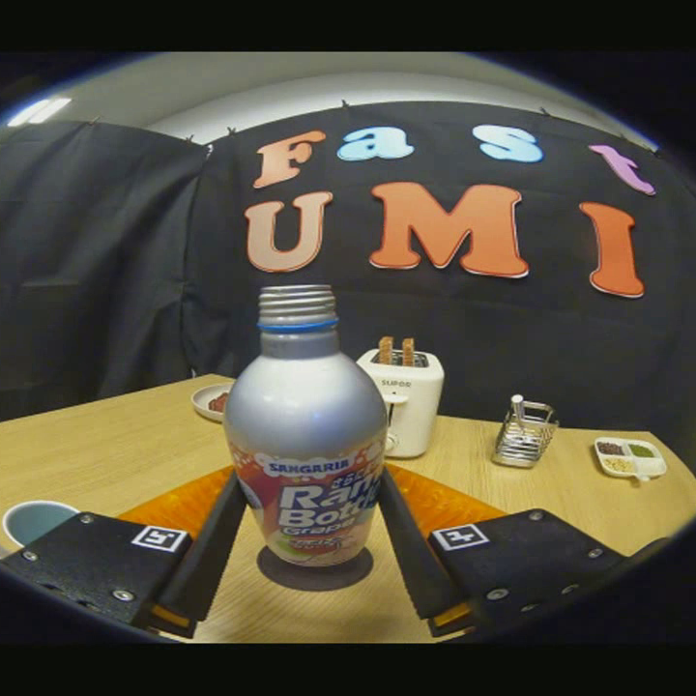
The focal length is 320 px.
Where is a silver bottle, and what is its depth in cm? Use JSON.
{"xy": [304, 416], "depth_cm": 10.0}
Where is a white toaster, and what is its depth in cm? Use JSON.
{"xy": [409, 401], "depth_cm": 43.6}
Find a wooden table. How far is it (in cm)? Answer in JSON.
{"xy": [92, 449], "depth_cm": 41.6}
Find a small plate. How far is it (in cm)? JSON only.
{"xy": [210, 393], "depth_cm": 71.7}
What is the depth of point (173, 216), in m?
0.949
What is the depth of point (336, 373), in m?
0.109
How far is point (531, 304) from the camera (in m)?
0.562
